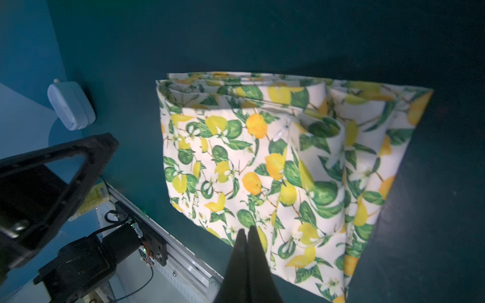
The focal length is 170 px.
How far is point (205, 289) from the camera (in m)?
0.32
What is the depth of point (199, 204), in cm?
19.9
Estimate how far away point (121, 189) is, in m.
0.42
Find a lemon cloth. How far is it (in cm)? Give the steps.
Pixel: (283, 149)
Endpoints: (159, 102), (386, 197)
Size in pixels = sqrt((386 - 159)^2 + (197 - 102)^2) = 246 px
Actual size: about 21.4 cm
Distance from the camera = focal length * actual size / size in pixels = 170 * 21.4 / 246 = 14.8 cm
